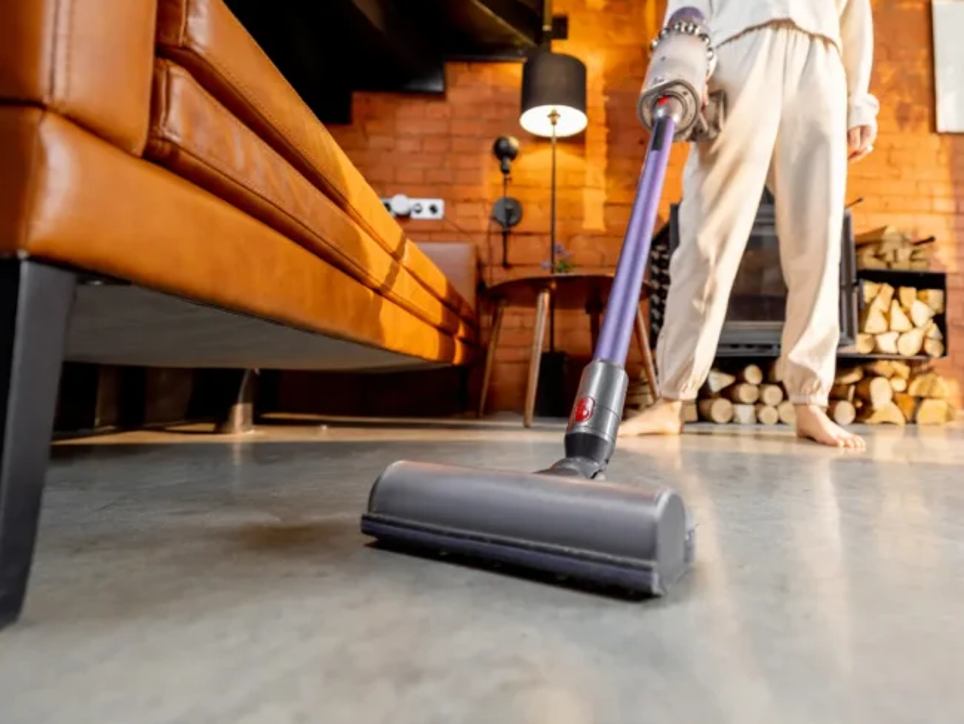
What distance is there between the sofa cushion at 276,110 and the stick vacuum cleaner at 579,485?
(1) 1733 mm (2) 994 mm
2
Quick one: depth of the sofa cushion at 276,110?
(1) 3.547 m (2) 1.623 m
2
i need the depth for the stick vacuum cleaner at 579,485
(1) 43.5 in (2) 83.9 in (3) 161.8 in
1
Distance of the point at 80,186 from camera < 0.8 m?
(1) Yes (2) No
2
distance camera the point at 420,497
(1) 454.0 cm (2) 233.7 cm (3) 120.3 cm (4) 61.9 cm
3
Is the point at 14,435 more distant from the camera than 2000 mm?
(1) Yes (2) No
2
